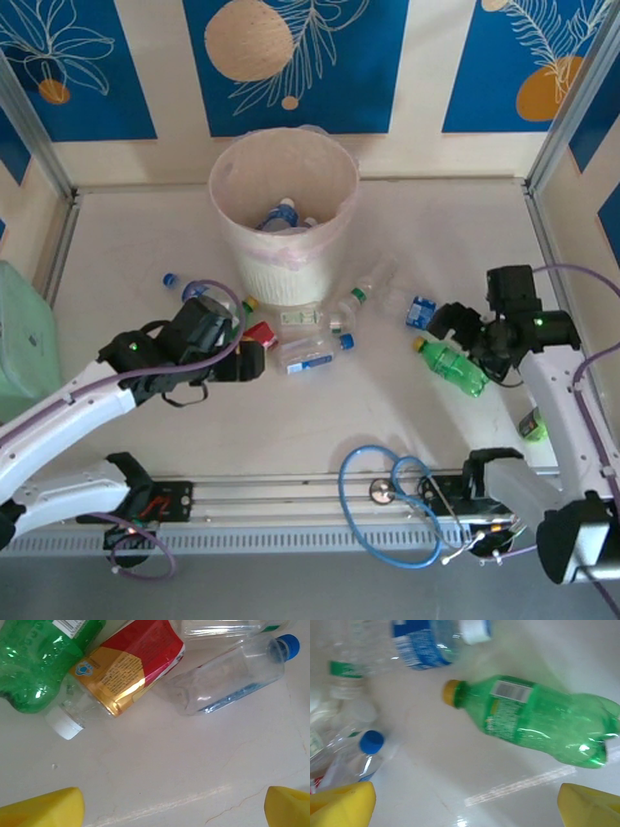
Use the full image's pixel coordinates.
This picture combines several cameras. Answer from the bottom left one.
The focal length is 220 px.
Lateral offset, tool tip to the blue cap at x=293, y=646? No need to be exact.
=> The horizontal offset in the image from the tool tip to the blue cap at x=293, y=646 is 5 inches right.
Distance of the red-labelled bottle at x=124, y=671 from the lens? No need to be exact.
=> From where the picture was taken, the red-labelled bottle at x=124, y=671 is about 7 inches away.
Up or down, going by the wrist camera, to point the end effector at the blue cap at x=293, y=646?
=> In the camera picture, the vertical way to aim at the blue cap at x=293, y=646 is up.
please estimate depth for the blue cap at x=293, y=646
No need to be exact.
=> Judging by eye, the blue cap at x=293, y=646 is 10 inches from the camera.
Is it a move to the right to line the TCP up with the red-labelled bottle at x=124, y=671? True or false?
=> false
